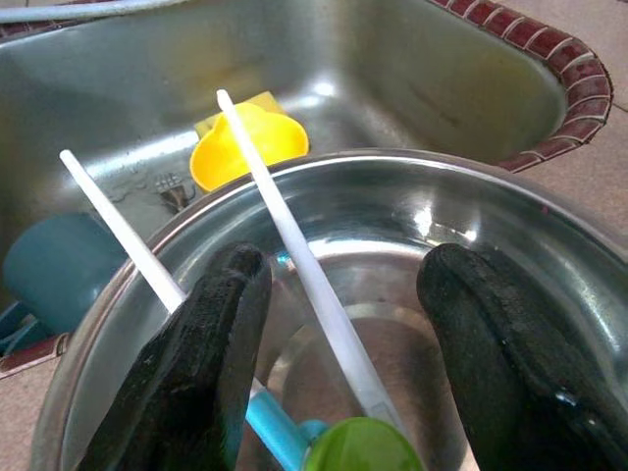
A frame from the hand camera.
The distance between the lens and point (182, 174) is 42.0 cm.
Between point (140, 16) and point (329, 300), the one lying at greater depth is point (140, 16).
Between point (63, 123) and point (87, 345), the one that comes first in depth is point (87, 345).
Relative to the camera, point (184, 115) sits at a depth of 42.3 cm.
